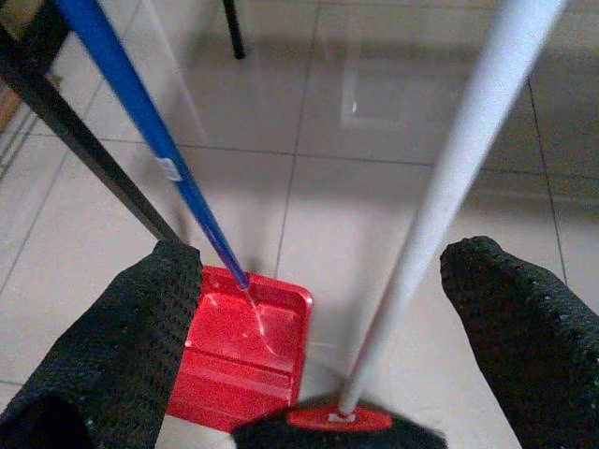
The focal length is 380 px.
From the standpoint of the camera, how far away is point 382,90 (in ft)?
2.843

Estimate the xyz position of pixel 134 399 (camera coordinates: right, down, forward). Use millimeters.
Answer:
(-28, 31, 63)

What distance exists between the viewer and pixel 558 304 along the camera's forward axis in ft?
0.217

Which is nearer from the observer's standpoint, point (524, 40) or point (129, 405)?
point (129, 405)

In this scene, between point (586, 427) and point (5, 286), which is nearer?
point (586, 427)

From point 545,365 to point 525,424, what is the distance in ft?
0.047

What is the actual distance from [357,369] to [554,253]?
53.2 centimetres

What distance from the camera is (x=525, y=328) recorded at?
0.232 feet

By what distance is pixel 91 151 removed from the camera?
417mm

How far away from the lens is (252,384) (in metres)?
0.610

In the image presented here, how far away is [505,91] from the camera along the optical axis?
0.479 ft

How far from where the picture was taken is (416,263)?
9.15 inches

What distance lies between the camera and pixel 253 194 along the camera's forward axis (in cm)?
78.4

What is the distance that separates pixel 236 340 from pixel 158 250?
593mm

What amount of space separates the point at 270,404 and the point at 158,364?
588mm

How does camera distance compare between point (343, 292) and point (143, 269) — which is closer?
point (143, 269)

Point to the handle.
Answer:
[441, 197]

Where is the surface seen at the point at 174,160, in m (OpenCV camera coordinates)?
(-0.098, -0.046, 0.294)
